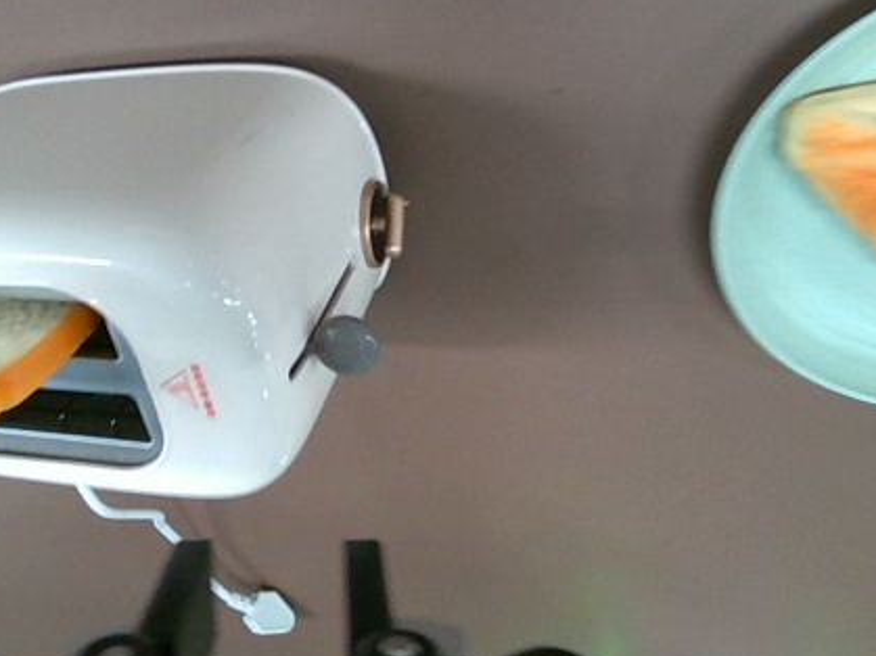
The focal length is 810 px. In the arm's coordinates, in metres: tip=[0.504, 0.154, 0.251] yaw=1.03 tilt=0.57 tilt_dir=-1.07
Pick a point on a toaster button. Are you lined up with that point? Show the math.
Toaster button: pixel (350, 343)
Where the gripper would land: (488, 85)
Gap right in the image: about -0.023 m
Gap up in the image: about -0.047 m
Image right, in the arm's axes = (cos(yaw), sin(yaw)) = (cos(1.03), sin(1.03)) = (0.515, 0.857)
Image up, in the arm's axes = (-sin(yaw), cos(yaw)) = (-0.857, 0.515)
Move = gap right * image right + gap up * image up = -0.023 * (0.515, 0.857) + (-0.047) * (-0.857, 0.515) = (0.028, -0.044) m
Goal = tip + move = (0.504, 0.154) + (0.028, -0.044) = (0.532, 0.110) m
Length of the move = sqrt(0.028^2 + (-0.044)^2) = 0.052 m
Lined up (within 0.02 m)? 0.052 >= 0.02, so no
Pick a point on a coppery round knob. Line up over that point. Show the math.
Coppery round knob: pixel (387, 224)
Where the gripper would land: (488, 85)
Gap right in the image: about -0.033 m
Gap up in the image: about -0.049 m
Image right, in the arm's axes = (cos(yaw), sin(yaw)) = (cos(1.03), sin(1.03)) = (0.515, 0.857)
Image up, in the arm's axes = (-sin(yaw), cos(yaw)) = (-0.857, 0.515)
Move = gap right * image right + gap up * image up = -0.033 * (0.515, 0.857) + (-0.049) * (-0.857, 0.515) = (0.025, -0.054) m
Goal = tip + move = (0.504, 0.154) + (0.025, -0.054) = (0.529, 0.100) m
Length of the move = sqrt(0.025^2 + (-0.054)^2) = 0.060 m
Lined up already (within 0.02 m)? 0.060 >= 0.02, so no
